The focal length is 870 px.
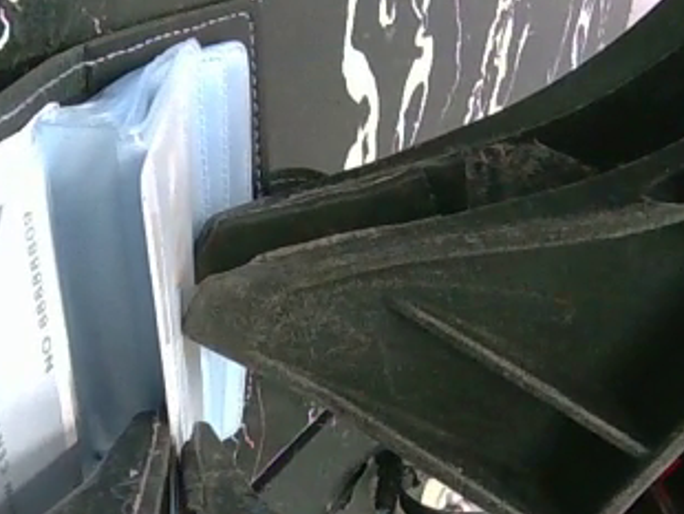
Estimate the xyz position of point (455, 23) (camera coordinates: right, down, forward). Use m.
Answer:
(0.036, -0.077, 0.306)

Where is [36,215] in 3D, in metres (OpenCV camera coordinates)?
(-0.043, -0.006, 0.119)

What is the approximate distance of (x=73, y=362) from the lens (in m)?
0.133

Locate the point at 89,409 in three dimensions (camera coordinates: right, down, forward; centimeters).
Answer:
(-4.2, 2.5, 13.8)

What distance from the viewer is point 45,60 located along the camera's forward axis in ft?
0.448

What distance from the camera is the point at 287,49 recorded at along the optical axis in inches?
8.18

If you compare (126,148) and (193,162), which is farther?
(193,162)

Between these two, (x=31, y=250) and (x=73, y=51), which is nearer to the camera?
(x=31, y=250)

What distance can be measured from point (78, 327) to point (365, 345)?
5.0cm

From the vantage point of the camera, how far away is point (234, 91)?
175 mm

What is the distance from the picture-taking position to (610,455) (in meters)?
0.154

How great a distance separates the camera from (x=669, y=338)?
0.492 ft

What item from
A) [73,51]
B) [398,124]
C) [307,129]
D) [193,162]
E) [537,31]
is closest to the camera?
[73,51]

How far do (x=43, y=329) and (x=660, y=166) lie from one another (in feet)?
0.314

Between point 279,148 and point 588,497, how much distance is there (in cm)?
10.8

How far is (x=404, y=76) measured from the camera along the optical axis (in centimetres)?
27.6

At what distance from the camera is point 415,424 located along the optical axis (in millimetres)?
158

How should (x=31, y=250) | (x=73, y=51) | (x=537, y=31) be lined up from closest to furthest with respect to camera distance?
(x=31, y=250) → (x=73, y=51) → (x=537, y=31)

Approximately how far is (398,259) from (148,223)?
0.042 metres

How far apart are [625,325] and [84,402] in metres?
0.090

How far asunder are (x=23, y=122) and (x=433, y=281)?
7.1cm

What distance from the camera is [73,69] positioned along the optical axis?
13.6 centimetres

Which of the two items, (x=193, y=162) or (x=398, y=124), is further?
(x=398, y=124)
